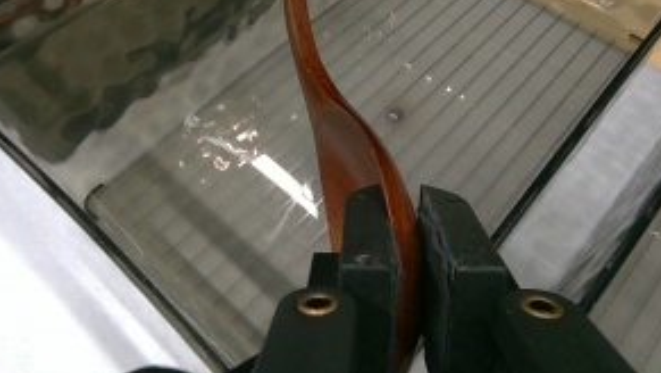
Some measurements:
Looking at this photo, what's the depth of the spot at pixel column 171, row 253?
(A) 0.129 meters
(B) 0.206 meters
(B) 0.206 meters
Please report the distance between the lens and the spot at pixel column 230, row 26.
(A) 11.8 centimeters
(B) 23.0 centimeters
(B) 23.0 centimeters
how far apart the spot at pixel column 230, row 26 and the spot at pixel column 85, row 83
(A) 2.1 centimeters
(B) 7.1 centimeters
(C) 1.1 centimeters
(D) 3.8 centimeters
(B) 7.1 centimeters
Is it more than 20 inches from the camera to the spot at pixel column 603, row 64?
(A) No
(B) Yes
(A) No
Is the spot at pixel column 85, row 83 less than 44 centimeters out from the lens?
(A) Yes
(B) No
(A) Yes
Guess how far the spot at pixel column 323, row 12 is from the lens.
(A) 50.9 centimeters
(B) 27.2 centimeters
(B) 27.2 centimeters
